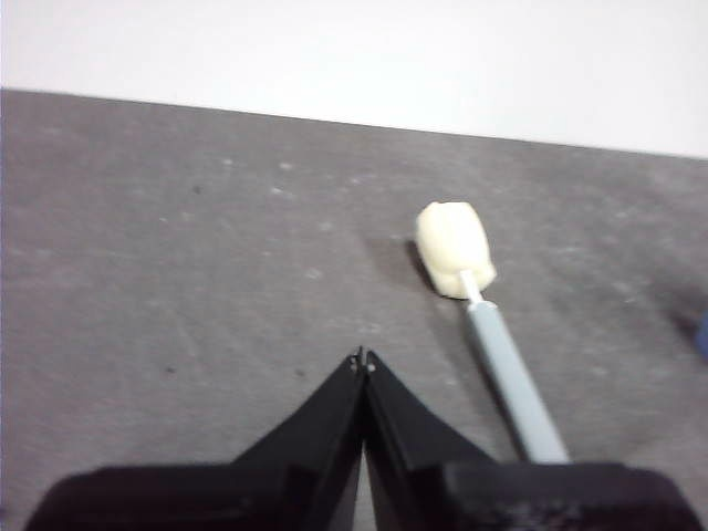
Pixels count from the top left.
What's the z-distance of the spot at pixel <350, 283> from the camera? 389 millimetres
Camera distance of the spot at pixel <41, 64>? 634 millimetres
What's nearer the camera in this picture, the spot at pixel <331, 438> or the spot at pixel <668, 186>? the spot at pixel <331, 438>
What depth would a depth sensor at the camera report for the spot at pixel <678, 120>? 872 millimetres
